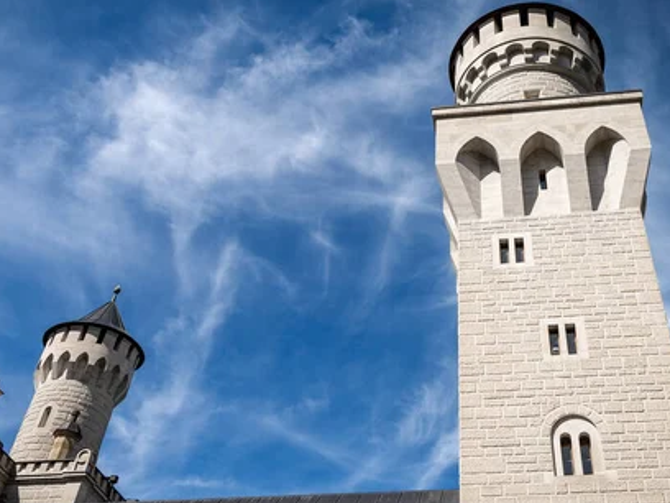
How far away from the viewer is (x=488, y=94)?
32.5 m

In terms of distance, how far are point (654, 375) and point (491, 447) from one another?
16.0 feet

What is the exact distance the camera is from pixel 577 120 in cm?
2827

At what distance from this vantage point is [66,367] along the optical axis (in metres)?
40.8

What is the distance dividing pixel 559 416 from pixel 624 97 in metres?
12.6

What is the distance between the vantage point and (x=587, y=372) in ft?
73.4

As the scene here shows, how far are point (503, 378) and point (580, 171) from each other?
27.6 feet

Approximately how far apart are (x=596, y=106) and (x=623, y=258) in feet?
21.2

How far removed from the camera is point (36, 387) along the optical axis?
4124cm

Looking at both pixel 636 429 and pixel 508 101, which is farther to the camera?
pixel 508 101

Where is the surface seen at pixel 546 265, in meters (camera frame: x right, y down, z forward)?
(6.63, 0.45, 25.22)

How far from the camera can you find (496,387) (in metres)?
22.6

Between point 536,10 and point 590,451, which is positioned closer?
point 590,451

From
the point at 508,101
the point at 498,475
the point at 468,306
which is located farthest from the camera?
the point at 508,101

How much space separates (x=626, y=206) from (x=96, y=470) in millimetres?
24513

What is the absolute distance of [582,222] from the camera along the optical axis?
26.1 m

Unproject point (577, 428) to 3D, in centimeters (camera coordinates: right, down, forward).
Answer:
(649, 476, 2142)

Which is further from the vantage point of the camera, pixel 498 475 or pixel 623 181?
pixel 623 181

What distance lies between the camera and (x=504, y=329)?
2393 centimetres

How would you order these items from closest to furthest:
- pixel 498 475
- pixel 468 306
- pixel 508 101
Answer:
pixel 498 475 → pixel 468 306 → pixel 508 101

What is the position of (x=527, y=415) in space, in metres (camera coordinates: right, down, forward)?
(5.31, 4.52, 21.88)

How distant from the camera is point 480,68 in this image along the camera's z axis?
33.4m

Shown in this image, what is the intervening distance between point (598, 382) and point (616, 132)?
9.75 meters
